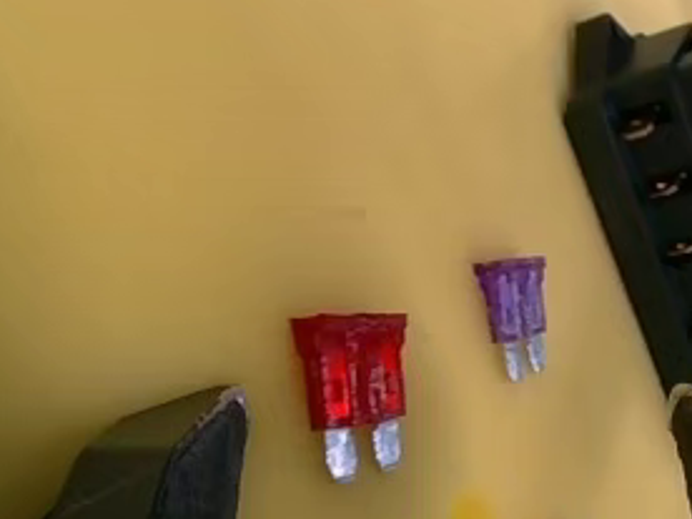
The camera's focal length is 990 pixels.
The depth at the red fuse at pixel <349, 372> is 0.110 m.
The purple fuse at pixel <512, 299> lies at roughly 0.150 m from the camera.
The Euclidean distance from the spot at pixel <515, 510> to the red fuse at pixel <349, 372> measures 0.045 m.
The camera is separated from the spot at pixel <279, 169> by 0.113 m.
